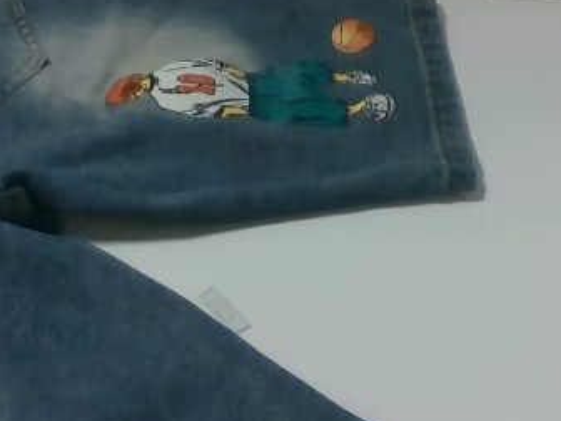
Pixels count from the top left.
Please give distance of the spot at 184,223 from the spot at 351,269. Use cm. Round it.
9
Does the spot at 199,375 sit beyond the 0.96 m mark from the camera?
no
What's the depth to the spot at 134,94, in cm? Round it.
56
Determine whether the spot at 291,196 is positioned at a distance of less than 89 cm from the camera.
yes
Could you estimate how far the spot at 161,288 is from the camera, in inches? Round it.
19
